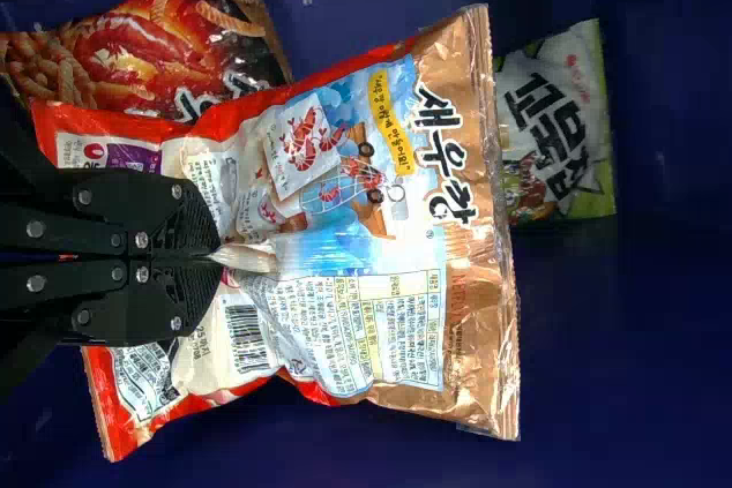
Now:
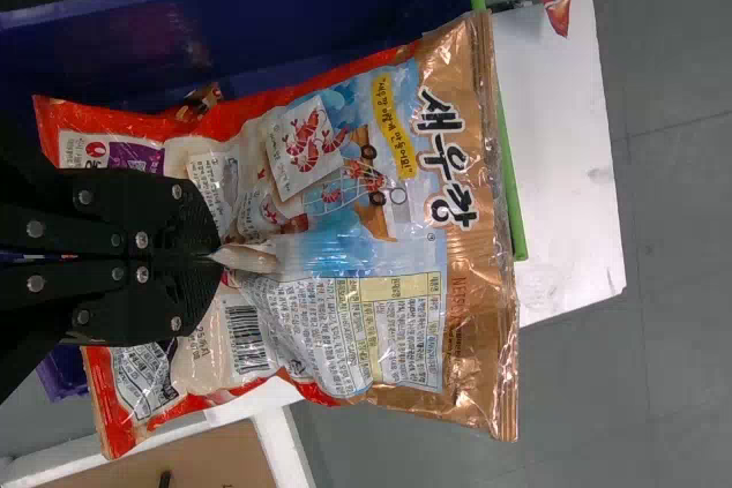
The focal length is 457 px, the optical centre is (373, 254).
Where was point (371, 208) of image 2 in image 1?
moved
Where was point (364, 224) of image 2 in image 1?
moved
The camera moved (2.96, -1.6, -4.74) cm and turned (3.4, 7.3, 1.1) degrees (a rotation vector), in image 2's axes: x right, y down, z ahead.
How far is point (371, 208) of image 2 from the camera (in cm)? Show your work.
Same point in image 1: it moved, so can't triangulate
Estimated depth ≈ 15.1 cm
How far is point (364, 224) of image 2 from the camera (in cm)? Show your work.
Same point in image 1: it moved, so can't triangulate
Estimated depth ≈ 15.1 cm
